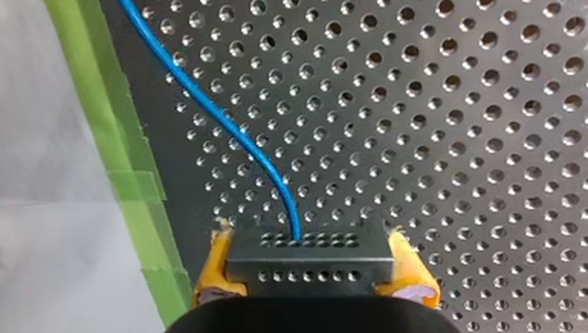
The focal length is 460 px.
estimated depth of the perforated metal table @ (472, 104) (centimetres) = 26
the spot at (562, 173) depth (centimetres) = 26
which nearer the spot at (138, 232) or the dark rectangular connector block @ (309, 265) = dark rectangular connector block @ (309, 265)
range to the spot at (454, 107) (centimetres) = 26
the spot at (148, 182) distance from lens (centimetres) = 34
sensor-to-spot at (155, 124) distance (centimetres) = 32
